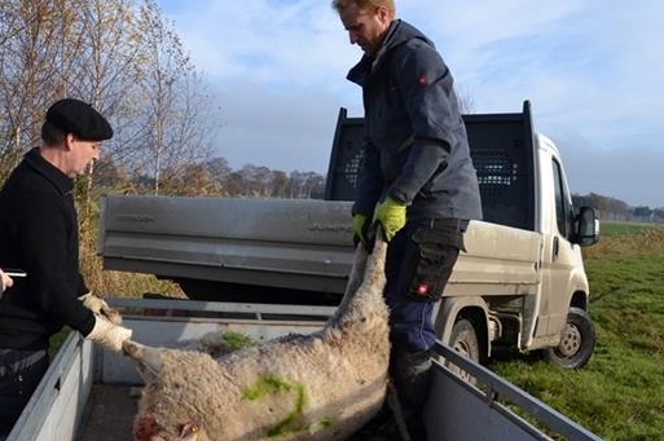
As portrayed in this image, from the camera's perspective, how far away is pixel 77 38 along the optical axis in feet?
38.6

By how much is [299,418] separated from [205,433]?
438 mm

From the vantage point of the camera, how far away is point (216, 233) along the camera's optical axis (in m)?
5.55

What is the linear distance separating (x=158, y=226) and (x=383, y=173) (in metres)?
2.64

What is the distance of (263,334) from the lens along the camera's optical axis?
160 inches

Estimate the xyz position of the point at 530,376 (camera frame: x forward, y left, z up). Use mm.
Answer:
(7877, -2218, -1775)

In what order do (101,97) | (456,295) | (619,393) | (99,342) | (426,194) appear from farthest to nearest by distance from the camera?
(101,97) > (619,393) > (456,295) > (426,194) > (99,342)

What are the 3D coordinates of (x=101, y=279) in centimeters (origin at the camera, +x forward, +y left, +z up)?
(986, 345, -89)

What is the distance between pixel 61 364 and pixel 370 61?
2.29 m

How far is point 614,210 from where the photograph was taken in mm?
81811

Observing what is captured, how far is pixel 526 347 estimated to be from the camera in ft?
22.4

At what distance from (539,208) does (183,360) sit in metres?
4.39

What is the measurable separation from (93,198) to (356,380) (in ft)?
30.0

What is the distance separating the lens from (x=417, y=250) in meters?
3.48

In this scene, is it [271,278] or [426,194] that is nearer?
[426,194]

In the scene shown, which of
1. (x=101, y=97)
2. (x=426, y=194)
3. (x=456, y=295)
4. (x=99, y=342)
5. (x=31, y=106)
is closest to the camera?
(x=99, y=342)

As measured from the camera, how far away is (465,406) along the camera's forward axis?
3.07m

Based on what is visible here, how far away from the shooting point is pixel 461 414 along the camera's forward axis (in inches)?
122

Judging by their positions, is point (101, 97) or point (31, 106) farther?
point (101, 97)

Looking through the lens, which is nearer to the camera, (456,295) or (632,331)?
(456,295)

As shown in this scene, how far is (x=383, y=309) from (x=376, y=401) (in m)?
0.44

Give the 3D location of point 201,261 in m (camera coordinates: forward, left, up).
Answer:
(5.63, 1.10, -0.35)

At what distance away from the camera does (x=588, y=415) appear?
22.7 ft
